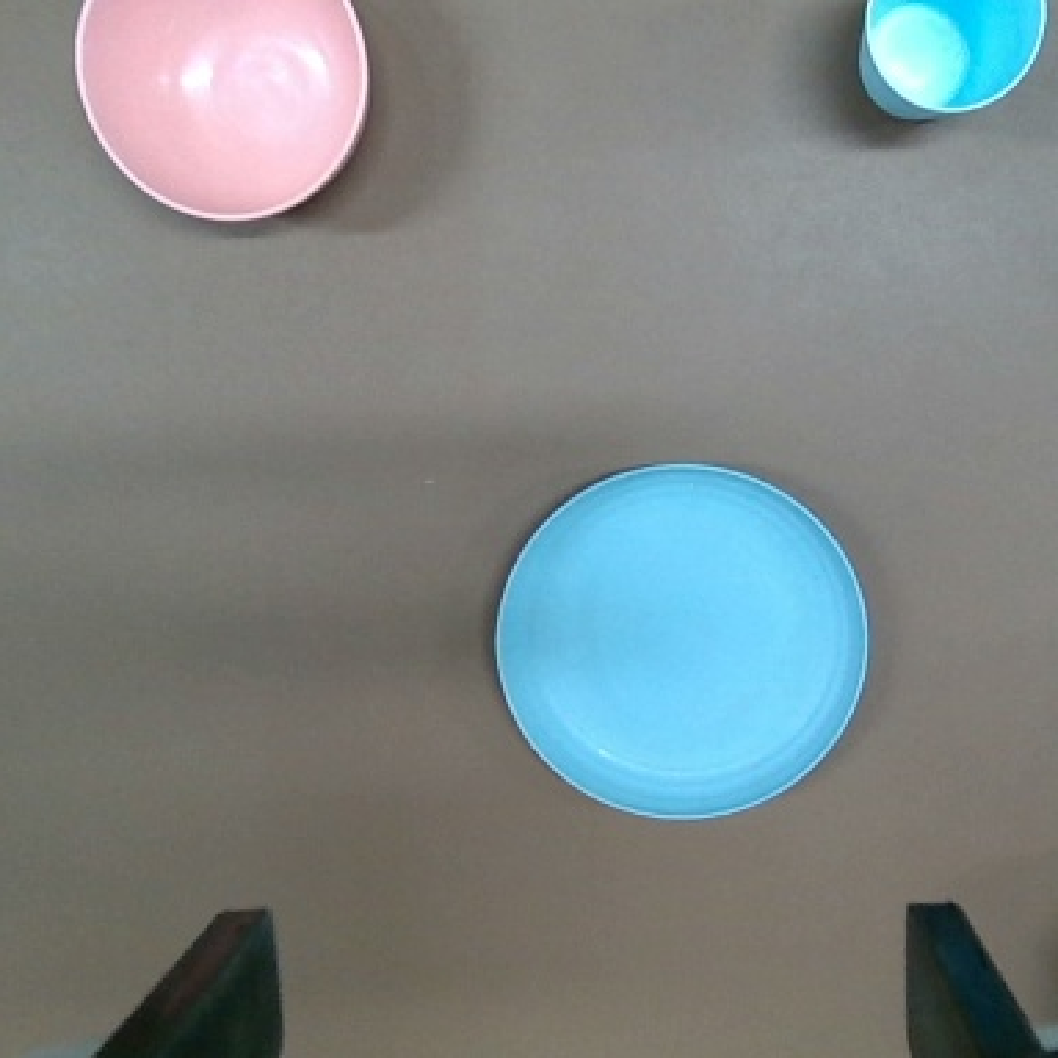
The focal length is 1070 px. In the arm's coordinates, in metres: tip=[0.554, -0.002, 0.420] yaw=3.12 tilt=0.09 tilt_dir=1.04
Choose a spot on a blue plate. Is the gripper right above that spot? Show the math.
Blue plate: at (680, 639)
Going straight down, the gripper lands at: (673, 489)
Gap right in the image ≈ 0.004 m
Gap up in the image ≈ -0.086 m
Image right, in the arm's axes = (cos(yaw), sin(yaw)) = (cos(3.12), sin(3.12)) = (-1.000, 0.022)
Image up, in the arm's axes = (-sin(yaw), cos(yaw)) = (-0.022, -1.000)
Move = gap right × image right + gap up × image up = 0.004 × (-1.000, 0.022) + (-0.086) × (-0.022, -1.000) = (-0.002, 0.086) m
New position = tip + move = (0.554, -0.002) + (-0.002, 0.086) = (0.552, 0.084) m
Distance to move = √((-0.002)² + 0.086²) = 0.086 m
Lined up (within 0.02 m)? 0.086 ≥ 0.02, so no
